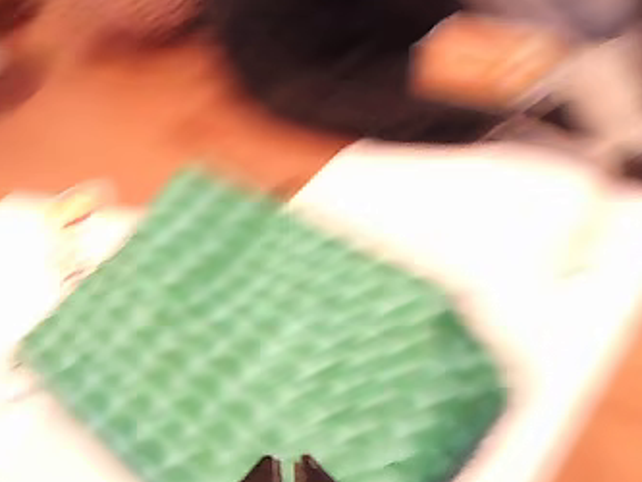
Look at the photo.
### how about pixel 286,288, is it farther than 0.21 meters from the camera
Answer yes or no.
yes

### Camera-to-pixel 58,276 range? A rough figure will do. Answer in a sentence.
The distance between the lens and pixel 58,276 is 0.52 meters.

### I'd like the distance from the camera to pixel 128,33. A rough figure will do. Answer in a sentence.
From where the picture was taken, pixel 128,33 is about 0.75 meters away.

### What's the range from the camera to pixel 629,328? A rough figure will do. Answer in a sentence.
Pixel 629,328 has a depth from the camera of 0.38 meters.

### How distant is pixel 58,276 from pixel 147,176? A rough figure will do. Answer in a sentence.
From pixel 147,176 to pixel 58,276 it is 0.10 meters.

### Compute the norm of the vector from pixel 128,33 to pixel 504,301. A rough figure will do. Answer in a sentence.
Measured in 3D, the distance from pixel 128,33 to pixel 504,301 is 0.47 meters.

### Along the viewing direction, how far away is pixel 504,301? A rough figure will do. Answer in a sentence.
Relative to the camera, pixel 504,301 sits at a depth of 0.41 meters.

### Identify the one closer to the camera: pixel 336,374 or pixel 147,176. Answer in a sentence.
Between pixel 336,374 and pixel 147,176, the lens is nearest to pixel 336,374.

